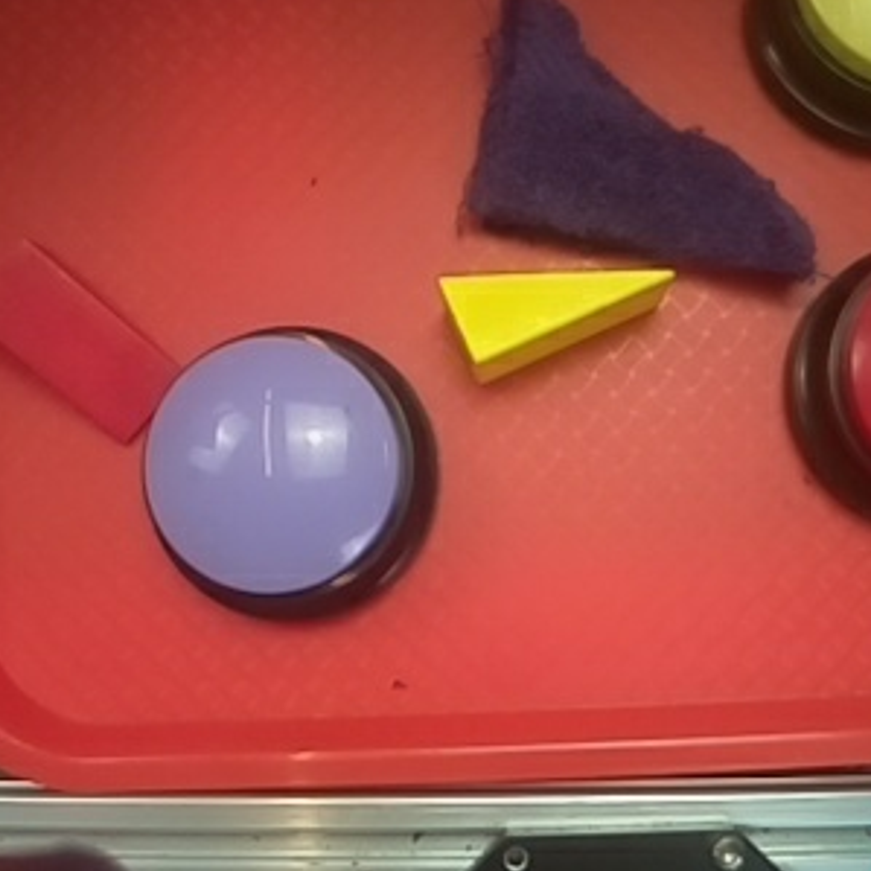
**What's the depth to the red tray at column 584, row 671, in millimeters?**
About 288 millimeters

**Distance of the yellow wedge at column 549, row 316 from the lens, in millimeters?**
About 262 millimeters

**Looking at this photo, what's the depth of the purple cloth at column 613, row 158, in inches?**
About 11.0 inches

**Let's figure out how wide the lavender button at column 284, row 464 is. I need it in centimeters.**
About 7.3 centimeters

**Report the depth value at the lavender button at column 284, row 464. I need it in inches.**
About 10.1 inches

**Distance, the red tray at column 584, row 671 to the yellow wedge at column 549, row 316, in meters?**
About 0.104 meters

